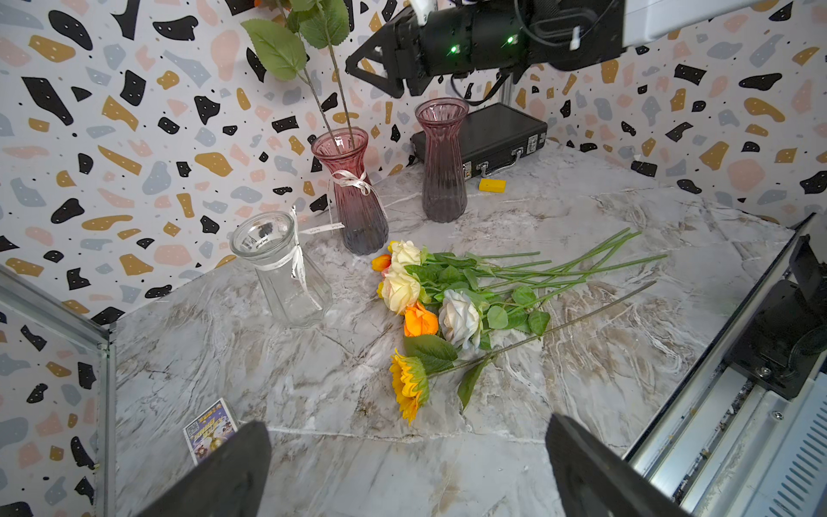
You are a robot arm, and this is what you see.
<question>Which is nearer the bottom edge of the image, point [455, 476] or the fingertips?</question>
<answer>point [455, 476]</answer>
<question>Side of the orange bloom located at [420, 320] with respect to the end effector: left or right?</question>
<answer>right</answer>
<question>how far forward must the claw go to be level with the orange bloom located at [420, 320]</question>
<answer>0.31 m</answer>
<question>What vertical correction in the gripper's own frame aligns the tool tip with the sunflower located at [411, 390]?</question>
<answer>0.20 m down</answer>
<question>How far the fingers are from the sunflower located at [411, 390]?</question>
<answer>0.28 m</answer>
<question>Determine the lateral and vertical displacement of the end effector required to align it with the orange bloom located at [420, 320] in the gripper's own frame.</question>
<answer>0.02 m right, 0.18 m down</answer>
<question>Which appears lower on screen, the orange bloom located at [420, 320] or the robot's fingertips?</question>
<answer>the robot's fingertips</answer>
